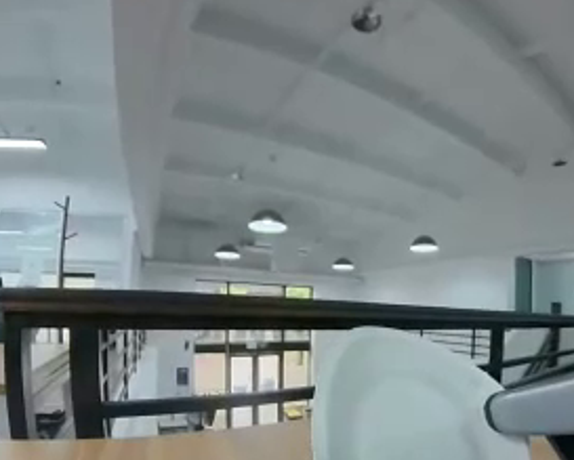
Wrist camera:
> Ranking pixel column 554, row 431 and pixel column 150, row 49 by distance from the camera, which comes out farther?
Pixel column 150, row 49
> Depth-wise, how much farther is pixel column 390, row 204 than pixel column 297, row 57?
3.49 m
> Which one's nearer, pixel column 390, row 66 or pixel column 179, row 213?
Pixel column 390, row 66
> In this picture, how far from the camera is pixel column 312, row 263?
7.70 m
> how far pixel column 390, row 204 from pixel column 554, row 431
7.39 m
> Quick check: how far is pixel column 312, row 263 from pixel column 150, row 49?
6.46 m
